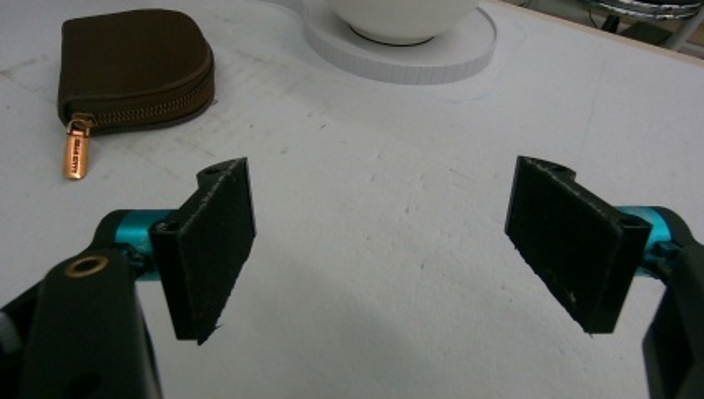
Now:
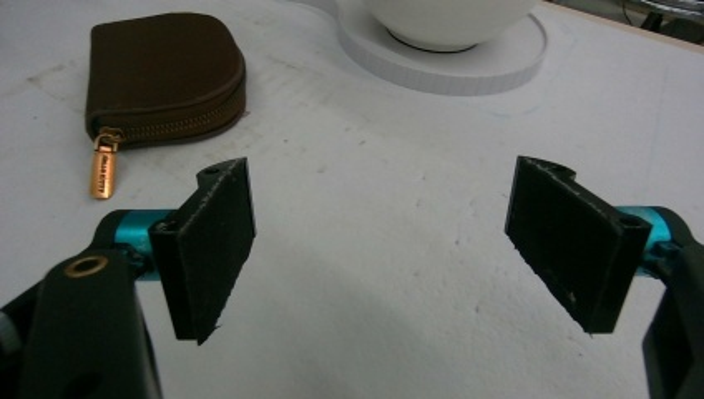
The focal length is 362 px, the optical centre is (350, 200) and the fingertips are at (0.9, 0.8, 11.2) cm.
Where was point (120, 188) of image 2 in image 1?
[93, 170]
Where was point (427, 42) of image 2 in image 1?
[386, 36]
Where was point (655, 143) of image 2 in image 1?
[589, 125]
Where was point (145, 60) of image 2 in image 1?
[116, 52]
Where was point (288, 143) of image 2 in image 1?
[253, 128]
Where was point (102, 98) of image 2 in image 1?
[73, 86]
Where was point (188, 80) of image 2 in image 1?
[158, 69]
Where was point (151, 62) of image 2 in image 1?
[122, 53]
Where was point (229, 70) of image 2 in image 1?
[198, 59]
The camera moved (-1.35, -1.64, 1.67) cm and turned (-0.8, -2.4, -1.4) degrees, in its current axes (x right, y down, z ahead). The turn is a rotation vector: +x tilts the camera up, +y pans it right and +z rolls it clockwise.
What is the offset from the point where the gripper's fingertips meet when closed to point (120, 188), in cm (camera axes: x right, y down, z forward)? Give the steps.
Match in image 1: (93, 170)
Lens distortion: small
With the camera's turn undone = (93, 170) rotated by (0.8, 2.4, 1.4) degrees = (116, 160)
Parallax in y = 160 - 188 = -28 px
Pixels from centre = 160 - 200 = -40 px
Depth = (focal length · move down - pixels from centre · move ahead) / parallax = (362 · (-1.64) - (-40) · 1.67) / (-28) = (-593.68 - (-66.8)) / (-28) = -526.88 / (-28) = 18.8 cm
Right of the camera ≈ -12.1 cm
Down from the camera ≈ -0.6 cm
Offset = (right, down, depth) - fingertips = (-12.1, -0.6, 18.8) - (0.9, 0.8, 11.2) = (-13.0, -1.4, 7.6) cm
Between the fingers? no
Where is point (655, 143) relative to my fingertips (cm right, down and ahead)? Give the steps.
Match in image 1: (589, 125)
Lens distortion: small
With the camera's turn undone = (589, 125) rotated by (0.8, 2.4, 1.4) degrees = (614, 124)
Parallax in x = 614 - 655 = -41 px
Pixels from centre = 614 - 350 = 264 px
Depth = (focal length · move right - pixels from centre · move ahead) / parallax = (362 · (-1.35) - 264 · 1.67) / (-41) = (-488.7 - 440.88) / (-41) = -929.58 / (-41) = 22.7 cm
Right of the camera ≈ 19.3 cm
Down from the camera ≈ -3.6 cm
Offset = (right, down, depth) - fingertips = (19.3, -3.6, 22.7) - (0.9, 0.8, 11.2) = (18.4, -4.4, 11.5) cm
Between the fingers? no
